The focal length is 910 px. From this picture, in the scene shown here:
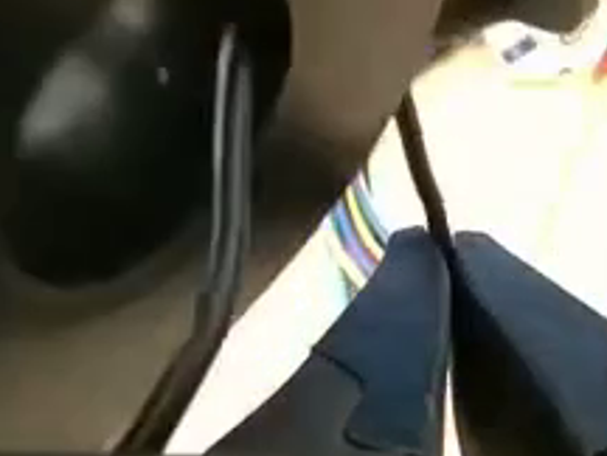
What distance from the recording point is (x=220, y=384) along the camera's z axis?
1.357 ft

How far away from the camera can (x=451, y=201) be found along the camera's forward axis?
450 millimetres

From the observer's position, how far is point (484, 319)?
0.271ft

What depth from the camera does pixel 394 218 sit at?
445 mm

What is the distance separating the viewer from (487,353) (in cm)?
8.2

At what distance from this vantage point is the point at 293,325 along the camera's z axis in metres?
0.424

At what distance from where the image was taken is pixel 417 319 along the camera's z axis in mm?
81

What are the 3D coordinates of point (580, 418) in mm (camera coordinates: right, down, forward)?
(19, 13, 64)

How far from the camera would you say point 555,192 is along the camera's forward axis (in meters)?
0.429

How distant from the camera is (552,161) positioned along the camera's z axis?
447 millimetres
